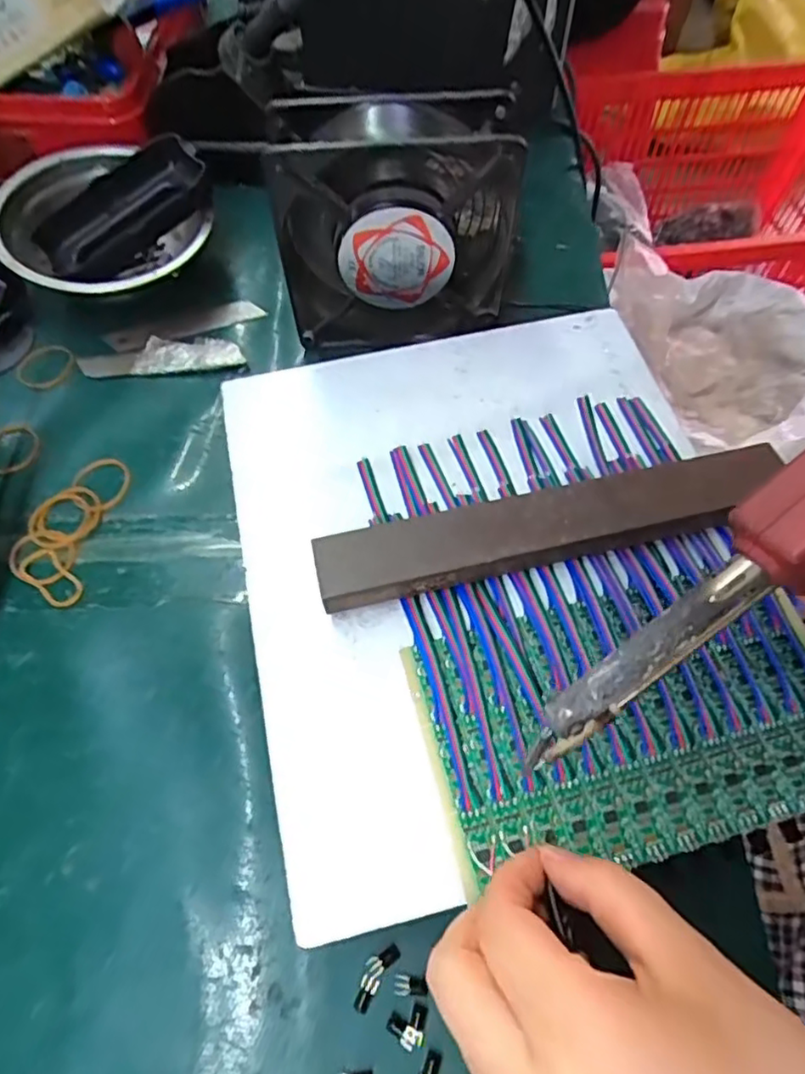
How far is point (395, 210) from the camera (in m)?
0.307
